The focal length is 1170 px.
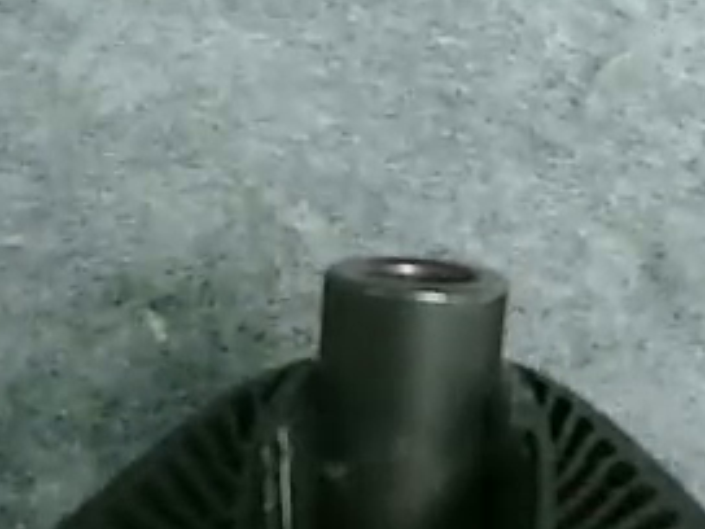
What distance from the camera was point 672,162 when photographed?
0.880ft

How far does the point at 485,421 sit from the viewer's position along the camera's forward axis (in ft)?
0.410

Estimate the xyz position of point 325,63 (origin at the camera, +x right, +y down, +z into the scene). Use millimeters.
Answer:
(-7, -47, 274)

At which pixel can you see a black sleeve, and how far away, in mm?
(405, 434), 121 mm

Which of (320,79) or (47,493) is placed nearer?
(47,493)

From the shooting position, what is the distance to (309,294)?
230 millimetres

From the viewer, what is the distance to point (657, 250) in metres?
0.250

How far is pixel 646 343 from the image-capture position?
0.233 m

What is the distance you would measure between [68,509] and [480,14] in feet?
0.526

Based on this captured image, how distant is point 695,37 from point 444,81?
0.075 metres

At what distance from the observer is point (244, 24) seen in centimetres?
27.9

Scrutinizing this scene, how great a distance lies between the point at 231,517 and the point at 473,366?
0.102ft

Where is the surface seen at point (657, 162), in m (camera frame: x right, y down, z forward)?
(0.071, -0.024, 0.268)

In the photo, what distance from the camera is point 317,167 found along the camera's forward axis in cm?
25.2

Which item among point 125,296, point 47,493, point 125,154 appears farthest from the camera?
point 125,154

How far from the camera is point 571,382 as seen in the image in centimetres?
22.5

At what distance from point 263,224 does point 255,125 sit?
0.029 metres

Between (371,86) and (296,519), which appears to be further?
(371,86)
